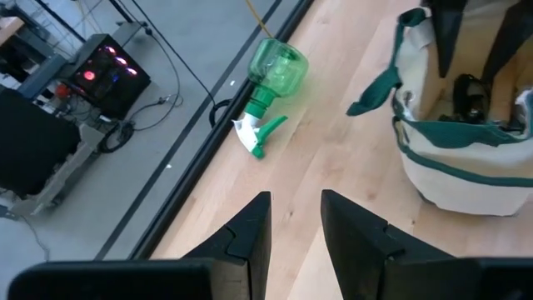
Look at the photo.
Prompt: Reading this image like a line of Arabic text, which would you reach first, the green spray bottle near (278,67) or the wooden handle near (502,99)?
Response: the wooden handle

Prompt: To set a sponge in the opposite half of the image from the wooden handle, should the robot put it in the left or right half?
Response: left

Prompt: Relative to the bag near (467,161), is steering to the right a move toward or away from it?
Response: toward

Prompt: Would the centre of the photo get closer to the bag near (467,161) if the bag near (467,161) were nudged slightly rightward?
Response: no

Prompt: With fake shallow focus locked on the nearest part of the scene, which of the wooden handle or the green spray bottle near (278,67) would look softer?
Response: the green spray bottle

